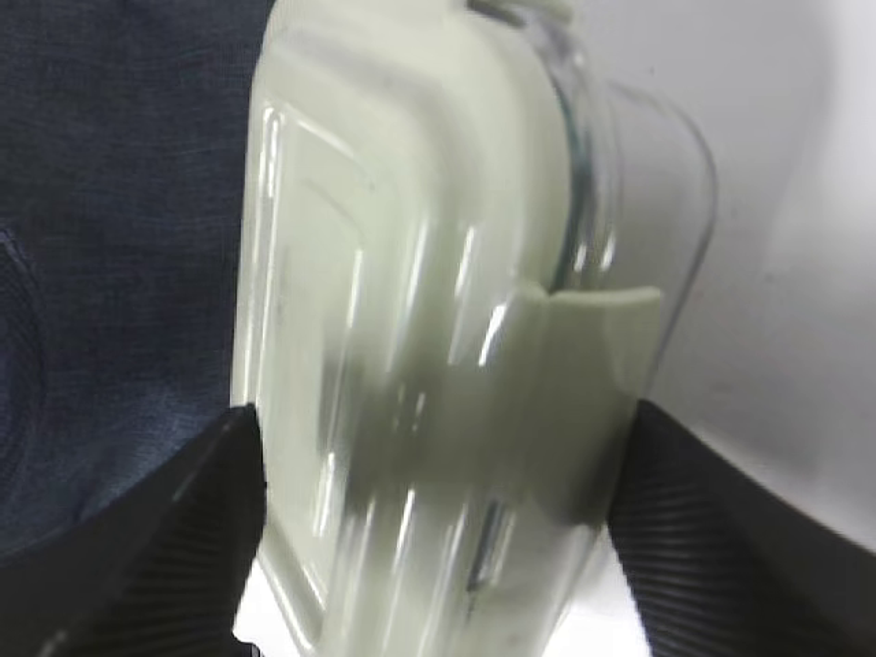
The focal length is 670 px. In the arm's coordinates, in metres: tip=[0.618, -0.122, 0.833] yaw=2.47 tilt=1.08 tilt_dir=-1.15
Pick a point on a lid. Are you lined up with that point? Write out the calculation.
Lid: pixel (412, 344)
Spot straight below the gripper: (434, 444)
Offset right in the image ≈ 0.011 m (measured parallel to the ground, though from here the point appears left of the landing spot)
Offset up in the image ≈ 0.019 m
Image right, in the arm's axes = (cos(yaw), sin(yaw)) = (cos(2.47), sin(2.47)) = (-0.783, 0.622)
Image up, in the arm's axes = (-sin(yaw), cos(yaw)) = (-0.622, -0.783)
Move = offset right · image right + offset up · image up = 0.011 · (-0.783, 0.622) + 0.019 · (-0.622, -0.783) = (-0.020, -0.008) m
New position = tip + move = (0.618, -0.122) + (-0.020, -0.008) = (0.598, -0.130) m
Length of the move = √((-0.020)² + (-0.008)²) = 0.022 m
Lined up (within 0.02 m)? 0.022 ≥ 0.02, so no
